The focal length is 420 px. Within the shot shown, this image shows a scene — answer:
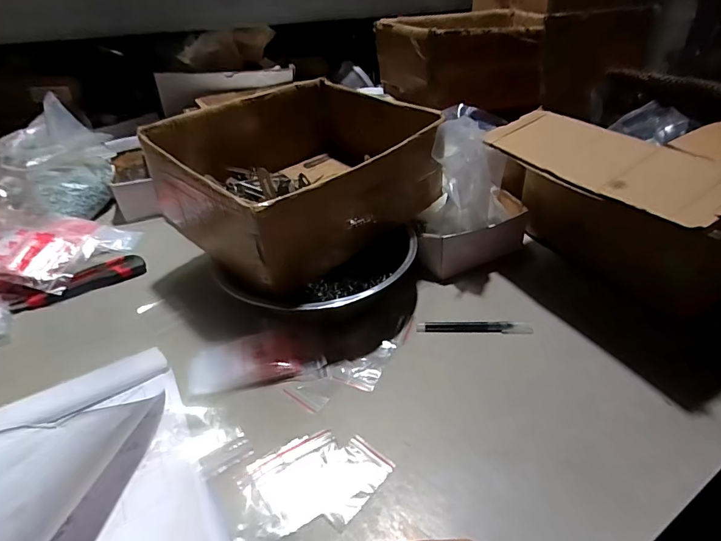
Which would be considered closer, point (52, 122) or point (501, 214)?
point (501, 214)

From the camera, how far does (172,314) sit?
54.8cm

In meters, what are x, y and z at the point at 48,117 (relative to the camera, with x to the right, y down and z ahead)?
(-0.517, -0.256, 0.757)

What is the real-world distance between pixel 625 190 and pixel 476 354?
0.228 m

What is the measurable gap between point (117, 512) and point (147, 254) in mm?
394

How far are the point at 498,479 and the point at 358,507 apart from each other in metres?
0.124

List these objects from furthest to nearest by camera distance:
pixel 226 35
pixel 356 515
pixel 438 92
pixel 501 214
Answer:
1. pixel 226 35
2. pixel 438 92
3. pixel 501 214
4. pixel 356 515

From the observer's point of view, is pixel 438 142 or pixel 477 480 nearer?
pixel 477 480

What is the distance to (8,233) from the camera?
602 mm

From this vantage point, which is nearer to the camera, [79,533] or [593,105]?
[79,533]

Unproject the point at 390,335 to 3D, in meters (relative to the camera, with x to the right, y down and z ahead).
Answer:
(0.038, 0.078, 0.500)

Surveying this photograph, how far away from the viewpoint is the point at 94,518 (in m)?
0.354

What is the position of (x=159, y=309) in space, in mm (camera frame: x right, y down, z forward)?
(-250, 49, 557)

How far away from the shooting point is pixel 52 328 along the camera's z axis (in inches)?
21.25

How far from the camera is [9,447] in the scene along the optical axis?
11.22 inches

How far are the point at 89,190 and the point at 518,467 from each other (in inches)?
30.09

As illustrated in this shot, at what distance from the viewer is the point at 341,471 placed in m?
0.373

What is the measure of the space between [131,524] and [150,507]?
1.5 cm

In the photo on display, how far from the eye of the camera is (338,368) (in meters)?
0.463

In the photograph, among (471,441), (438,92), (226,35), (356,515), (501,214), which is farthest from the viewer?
(226,35)

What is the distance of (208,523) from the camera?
13.45 inches

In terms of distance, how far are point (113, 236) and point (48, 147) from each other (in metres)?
0.216

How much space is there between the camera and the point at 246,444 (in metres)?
0.401
